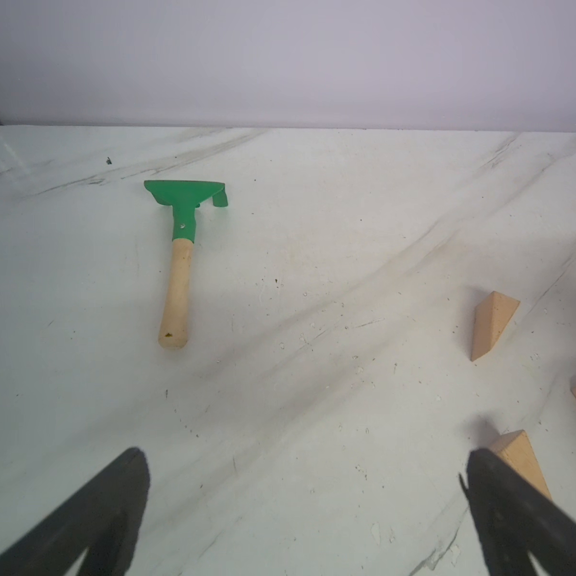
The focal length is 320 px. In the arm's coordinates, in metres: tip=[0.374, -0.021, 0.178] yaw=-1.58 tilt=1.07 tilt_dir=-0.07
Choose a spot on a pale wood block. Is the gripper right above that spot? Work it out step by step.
Pale wood block: at (496, 308)
Spot straight below the gripper: (285, 497)
Error right in the picture ≈ 0.180 m
Error up in the picture ≈ 0.134 m
Picture right, in the arm's axes = (cos(yaw), sin(yaw)) = (cos(-1.58), sin(-1.58)) = (-0.009, -1.000)
Picture up, in the arm's axes = (-sin(yaw), cos(yaw)) = (1.000, -0.009)
Move = error right × picture right + error up × picture up = 0.180 × (-0.009, -1.000) + 0.134 × (1.000, -0.009) = (0.132, -0.181) m
New position = tip + move = (0.374, -0.021) + (0.132, -0.181) = (0.506, -0.202) m
Length of the move = √(0.132² + (-0.181)²) = 0.224 m
Lined up (within 0.02 m)? 0.224 ≥ 0.02, so no
